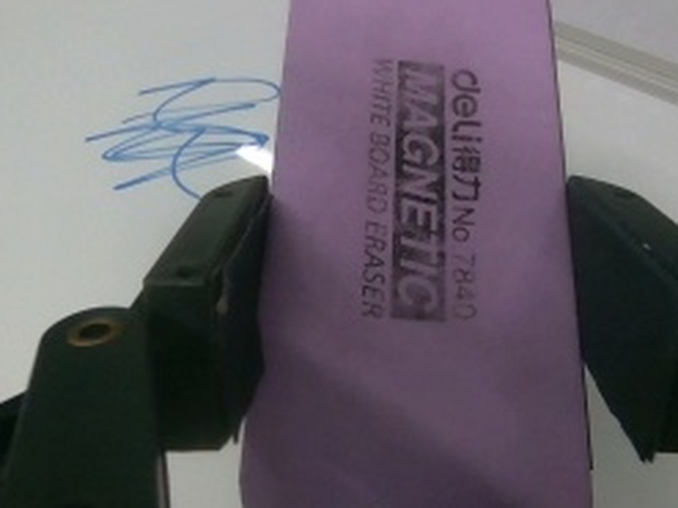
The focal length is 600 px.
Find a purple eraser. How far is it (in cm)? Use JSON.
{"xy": [418, 413], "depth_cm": 8.0}
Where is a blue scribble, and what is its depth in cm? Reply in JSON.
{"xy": [185, 138], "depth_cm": 23.5}
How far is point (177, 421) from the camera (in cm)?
7.3
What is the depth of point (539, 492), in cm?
7.7
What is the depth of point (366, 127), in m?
0.093
